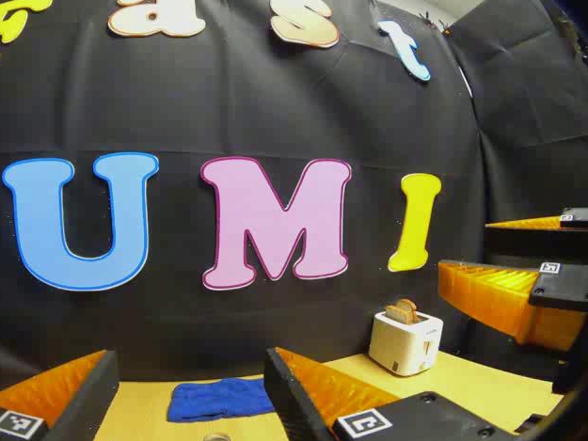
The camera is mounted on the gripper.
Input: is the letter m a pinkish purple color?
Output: yes, it's pinkish purple
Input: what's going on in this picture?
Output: orange and black gripper fingers are reaching over a yellow table holding a folded blue cloth and a small white toaster, with big colorful letters on the black sheet behind.
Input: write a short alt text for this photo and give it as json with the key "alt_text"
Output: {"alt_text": "robot grippers over a yellow table with a blue cloth and a white toaster, colorful letters on a black backdrop"}
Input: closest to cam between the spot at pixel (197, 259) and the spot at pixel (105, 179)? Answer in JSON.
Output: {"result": "spot at pixel (105, 179)"}
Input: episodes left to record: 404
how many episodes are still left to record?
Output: there are 404 episodes left to record.
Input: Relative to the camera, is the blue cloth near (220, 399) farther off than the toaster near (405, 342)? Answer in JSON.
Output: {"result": false}
